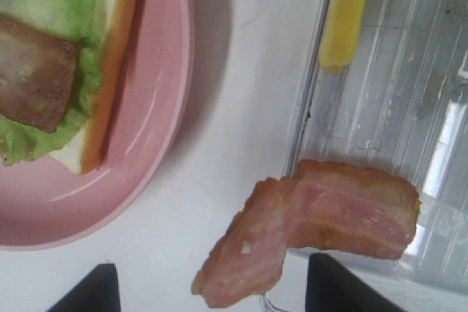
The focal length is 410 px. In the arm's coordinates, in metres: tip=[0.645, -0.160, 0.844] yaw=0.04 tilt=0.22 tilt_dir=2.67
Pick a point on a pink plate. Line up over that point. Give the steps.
Pink plate: at (29, 204)
Going straight down, the gripper lands at: (212, 270)
Gap right in the picture: about -0.115 m
Gap up in the picture: about -0.011 m, after correcting for the viewing angle (in raw pixels, the point is above the landing spot)
Picture right, in the arm's axes = (cos(yaw), sin(yaw)) = (cos(0.04), sin(0.04)) = (0.999, 0.040)
Picture up, in the arm's axes = (-sin(yaw), cos(yaw)) = (-0.040, 0.999)
Move = gap right * picture right + gap up * picture up = -0.115 * (0.999, 0.040) + (-0.011) * (-0.040, 0.999) = (-0.114, -0.016) m
New position = tip + move = (0.645, -0.160) + (-0.114, -0.016) = (0.531, -0.176) m
Length of the move = sqrt((-0.114)^2 + (-0.016)^2) = 0.115 m
Already lined up (within 0.02 m)? 0.115 >= 0.02, so no
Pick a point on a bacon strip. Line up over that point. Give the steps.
Bacon strip: at (11, 68)
Going straight down, the gripper lands at: (212, 270)
Gap right in the picture: about -0.100 m
Gap up in the picture: about 0.061 m
Picture right, in the arm's axes = (cos(yaw), sin(yaw)) = (cos(0.04), sin(0.04)) = (0.999, 0.040)
Picture up, in the arm's axes = (-sin(yaw), cos(yaw)) = (-0.040, 0.999)
Move = gap right * picture right + gap up * picture up = -0.100 * (0.999, 0.040) + 0.061 * (-0.040, 0.999) = (-0.102, 0.057) m
New position = tip + move = (0.645, -0.160) + (-0.102, 0.057) = (0.543, -0.103) m
Length of the move = sqrt((-0.102)^2 + 0.057^2) = 0.117 m
Already lined up (within 0.02 m)? 0.117 >= 0.02, so no
